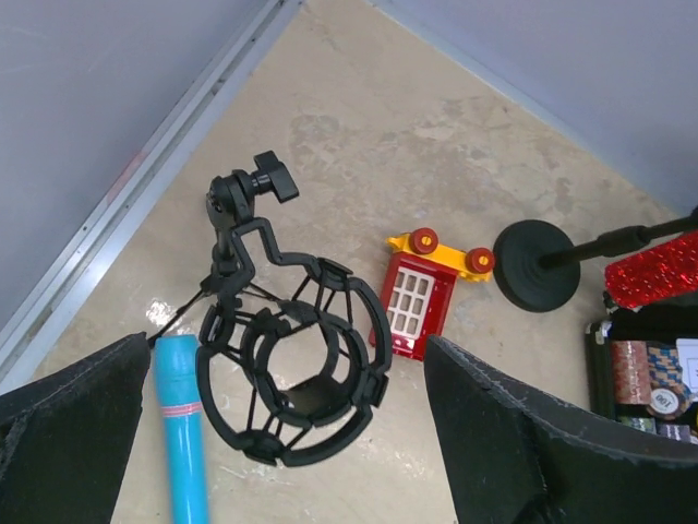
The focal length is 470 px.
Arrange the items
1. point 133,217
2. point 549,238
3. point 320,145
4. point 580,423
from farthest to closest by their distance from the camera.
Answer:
1. point 549,238
2. point 320,145
3. point 133,217
4. point 580,423

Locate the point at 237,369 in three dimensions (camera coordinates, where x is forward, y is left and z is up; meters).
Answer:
(0.454, 0.111, -0.106)

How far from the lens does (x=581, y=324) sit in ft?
1.886

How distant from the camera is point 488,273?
0.507 metres

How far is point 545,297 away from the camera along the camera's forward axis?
1.811ft

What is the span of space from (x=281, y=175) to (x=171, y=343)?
263 millimetres

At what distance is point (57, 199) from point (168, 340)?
0.521 ft

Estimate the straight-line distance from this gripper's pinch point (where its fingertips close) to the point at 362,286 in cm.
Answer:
8.3

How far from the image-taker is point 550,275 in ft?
1.830

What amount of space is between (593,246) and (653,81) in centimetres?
22.1

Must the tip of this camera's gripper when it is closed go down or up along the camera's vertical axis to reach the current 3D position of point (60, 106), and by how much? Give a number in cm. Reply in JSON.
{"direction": "up", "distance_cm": 14.1}

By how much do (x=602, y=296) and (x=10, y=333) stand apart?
0.653 meters

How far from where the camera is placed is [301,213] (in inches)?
19.92

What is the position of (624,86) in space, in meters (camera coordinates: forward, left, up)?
(0.570, -0.319, 0.204)

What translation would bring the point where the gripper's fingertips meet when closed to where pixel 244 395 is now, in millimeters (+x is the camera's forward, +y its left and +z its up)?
(304, 83, -105)

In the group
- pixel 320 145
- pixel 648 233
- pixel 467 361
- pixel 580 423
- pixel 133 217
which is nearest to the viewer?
pixel 580 423

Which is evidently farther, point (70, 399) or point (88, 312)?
point (88, 312)

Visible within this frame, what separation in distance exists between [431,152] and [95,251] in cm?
38.9

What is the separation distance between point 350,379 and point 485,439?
121 mm

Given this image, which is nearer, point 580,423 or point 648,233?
point 580,423

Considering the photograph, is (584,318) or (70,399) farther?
(584,318)

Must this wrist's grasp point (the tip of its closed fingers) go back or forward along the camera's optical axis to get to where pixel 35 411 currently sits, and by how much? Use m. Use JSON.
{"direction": "back", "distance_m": 0.066}

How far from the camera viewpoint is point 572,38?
0.547 m

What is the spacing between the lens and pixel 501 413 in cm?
9.2

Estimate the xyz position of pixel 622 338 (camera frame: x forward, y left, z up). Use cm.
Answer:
(54.2, -30.2, -8.6)

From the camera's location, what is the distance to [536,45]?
57.3cm

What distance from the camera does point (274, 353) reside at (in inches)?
18.43
